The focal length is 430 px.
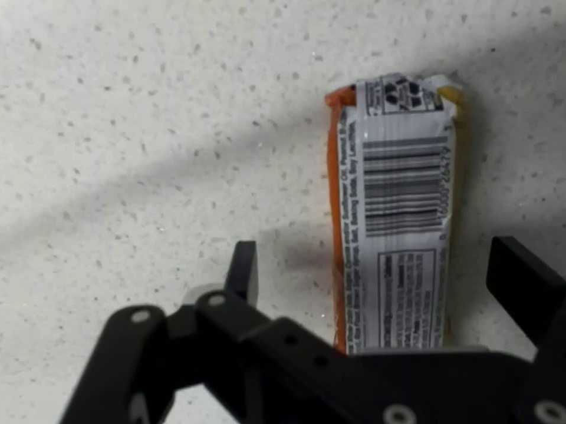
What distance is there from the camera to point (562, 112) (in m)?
0.143

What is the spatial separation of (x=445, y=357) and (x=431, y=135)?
2.50 inches

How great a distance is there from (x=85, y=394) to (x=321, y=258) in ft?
0.358

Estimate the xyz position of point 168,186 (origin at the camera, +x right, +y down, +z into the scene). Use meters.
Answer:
(-0.045, -0.010, 0.169)

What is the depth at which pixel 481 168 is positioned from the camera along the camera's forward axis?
15.4 cm

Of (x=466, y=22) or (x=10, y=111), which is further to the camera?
(x=10, y=111)

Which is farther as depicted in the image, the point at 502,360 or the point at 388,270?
the point at 388,270

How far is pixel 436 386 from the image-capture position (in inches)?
3.31

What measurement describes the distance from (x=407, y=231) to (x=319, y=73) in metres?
0.060

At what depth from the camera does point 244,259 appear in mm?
143

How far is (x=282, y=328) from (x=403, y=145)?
66 mm

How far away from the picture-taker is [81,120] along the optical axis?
0.161 m

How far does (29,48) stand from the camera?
0.151 meters

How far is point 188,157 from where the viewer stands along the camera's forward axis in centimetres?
16.3

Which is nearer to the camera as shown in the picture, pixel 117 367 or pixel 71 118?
pixel 117 367

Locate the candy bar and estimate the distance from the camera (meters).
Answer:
(401,194), 0.133 meters

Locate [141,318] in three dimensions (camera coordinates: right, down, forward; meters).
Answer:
(-0.035, 0.026, 0.108)

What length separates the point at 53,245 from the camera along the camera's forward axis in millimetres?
187
